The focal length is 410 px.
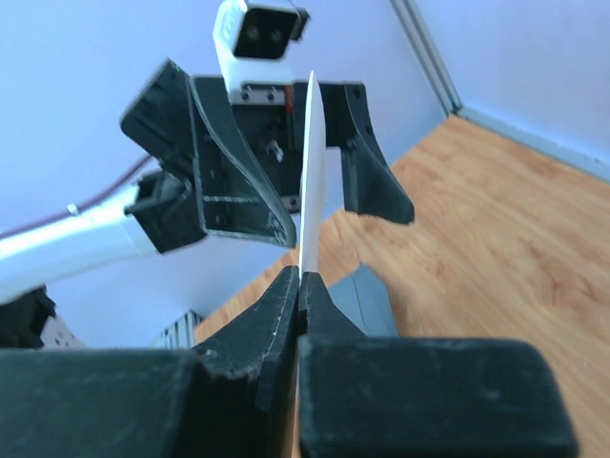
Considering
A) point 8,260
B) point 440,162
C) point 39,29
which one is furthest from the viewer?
point 440,162

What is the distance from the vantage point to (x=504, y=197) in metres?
0.618

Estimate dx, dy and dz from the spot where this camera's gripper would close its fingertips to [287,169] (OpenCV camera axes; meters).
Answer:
(-0.012, -0.063, 0.164)

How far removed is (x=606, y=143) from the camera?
1.761 ft

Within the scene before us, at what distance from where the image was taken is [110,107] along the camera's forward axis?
687 mm

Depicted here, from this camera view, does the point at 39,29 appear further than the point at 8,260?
Yes

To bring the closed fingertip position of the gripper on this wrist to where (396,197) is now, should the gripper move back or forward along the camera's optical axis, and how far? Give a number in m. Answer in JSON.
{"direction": "forward", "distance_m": 0.126}

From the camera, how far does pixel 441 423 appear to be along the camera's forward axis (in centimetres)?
3.0

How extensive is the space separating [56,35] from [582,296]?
0.804 meters

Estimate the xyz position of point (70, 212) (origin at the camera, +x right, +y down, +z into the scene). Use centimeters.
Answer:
(-22.8, -1.6, 40.2)

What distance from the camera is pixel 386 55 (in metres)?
0.776

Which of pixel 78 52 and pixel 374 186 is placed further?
pixel 78 52

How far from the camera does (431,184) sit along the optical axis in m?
0.732

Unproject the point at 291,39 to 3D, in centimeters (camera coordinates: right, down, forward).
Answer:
(-1.0, -13.7, 29.4)

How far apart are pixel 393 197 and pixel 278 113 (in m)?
0.106

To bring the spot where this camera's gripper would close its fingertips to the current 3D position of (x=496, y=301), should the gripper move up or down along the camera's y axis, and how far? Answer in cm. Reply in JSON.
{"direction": "down", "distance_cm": 7.8}

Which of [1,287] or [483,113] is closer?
[1,287]

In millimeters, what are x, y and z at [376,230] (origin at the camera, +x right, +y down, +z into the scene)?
(130, 3, 744)

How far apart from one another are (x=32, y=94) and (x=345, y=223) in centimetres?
56.7

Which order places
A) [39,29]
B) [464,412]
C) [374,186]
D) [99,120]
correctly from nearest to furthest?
1. [464,412]
2. [374,186]
3. [39,29]
4. [99,120]

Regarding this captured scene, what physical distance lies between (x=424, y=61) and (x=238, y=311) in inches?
24.39

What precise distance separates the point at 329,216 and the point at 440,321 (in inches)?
14.48

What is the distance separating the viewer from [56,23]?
24.07 inches

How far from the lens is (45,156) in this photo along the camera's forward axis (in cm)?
69.4

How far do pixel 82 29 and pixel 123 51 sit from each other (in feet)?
0.199

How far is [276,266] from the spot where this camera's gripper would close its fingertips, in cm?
71.3

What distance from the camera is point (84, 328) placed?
88.1 centimetres
